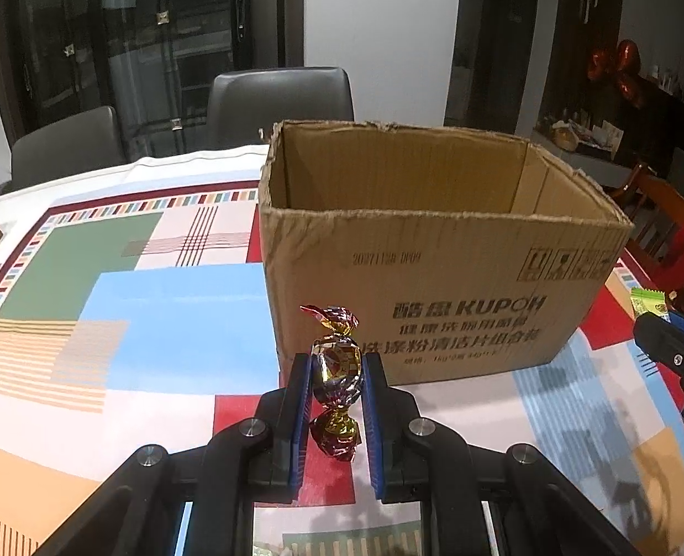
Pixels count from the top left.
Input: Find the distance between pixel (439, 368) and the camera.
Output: It's about 23.3 centimeters away.
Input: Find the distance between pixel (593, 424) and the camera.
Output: It's about 21.3 centimeters away.
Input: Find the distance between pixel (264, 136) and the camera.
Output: It's about 79.2 centimeters away.
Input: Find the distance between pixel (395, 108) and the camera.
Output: It's about 125.9 centimeters away.
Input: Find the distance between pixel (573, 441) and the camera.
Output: It's about 20.5 centimeters away.
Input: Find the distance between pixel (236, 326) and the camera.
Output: It's about 28.6 centimeters away.
